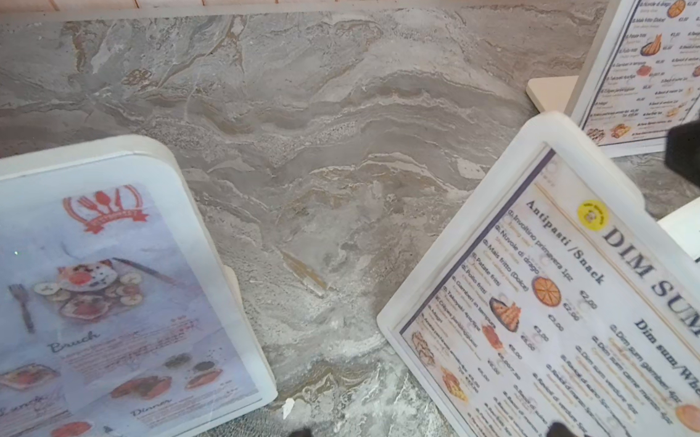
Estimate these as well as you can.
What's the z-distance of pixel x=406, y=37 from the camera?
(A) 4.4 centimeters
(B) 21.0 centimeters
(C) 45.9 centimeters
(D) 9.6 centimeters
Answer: (C) 45.9 centimeters
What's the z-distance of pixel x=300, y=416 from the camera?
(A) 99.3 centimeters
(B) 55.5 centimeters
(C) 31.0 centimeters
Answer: (C) 31.0 centimeters
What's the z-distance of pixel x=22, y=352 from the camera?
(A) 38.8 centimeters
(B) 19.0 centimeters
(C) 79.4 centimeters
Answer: (B) 19.0 centimeters
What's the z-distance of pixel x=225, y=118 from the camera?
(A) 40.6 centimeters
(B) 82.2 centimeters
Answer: (A) 40.6 centimeters
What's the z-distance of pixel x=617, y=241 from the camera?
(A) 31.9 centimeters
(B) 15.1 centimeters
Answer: (B) 15.1 centimeters
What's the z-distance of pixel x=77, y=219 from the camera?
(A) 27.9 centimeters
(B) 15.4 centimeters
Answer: (B) 15.4 centimeters
